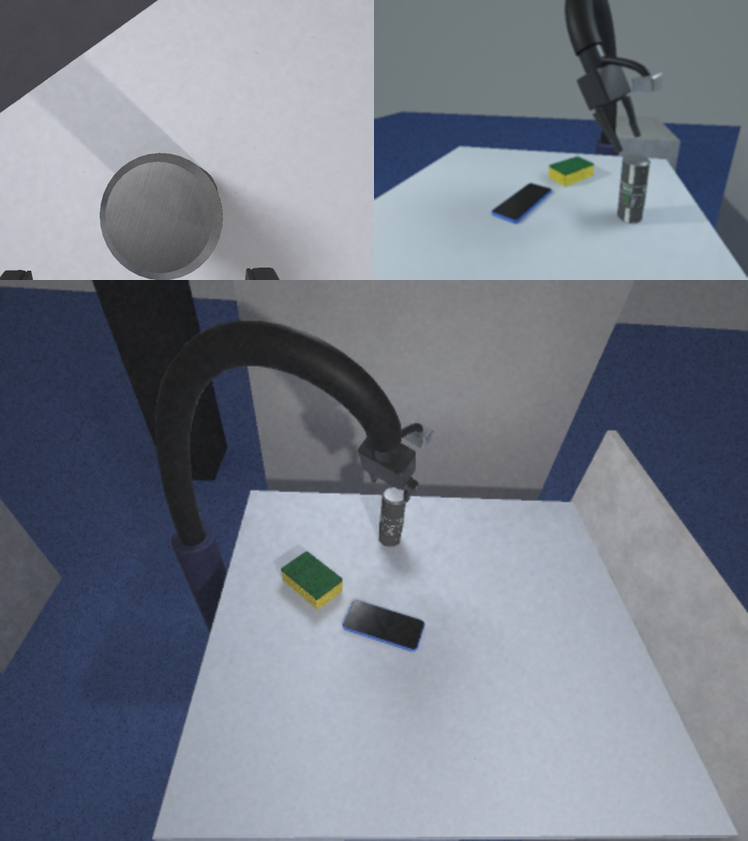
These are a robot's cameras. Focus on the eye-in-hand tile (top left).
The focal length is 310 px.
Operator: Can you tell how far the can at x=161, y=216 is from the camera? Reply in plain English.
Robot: Approximately 12.9 cm.
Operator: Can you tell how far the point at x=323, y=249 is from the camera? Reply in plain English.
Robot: Approximately 24.8 cm.
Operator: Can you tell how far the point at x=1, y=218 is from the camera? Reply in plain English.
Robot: Approximately 27.3 cm.
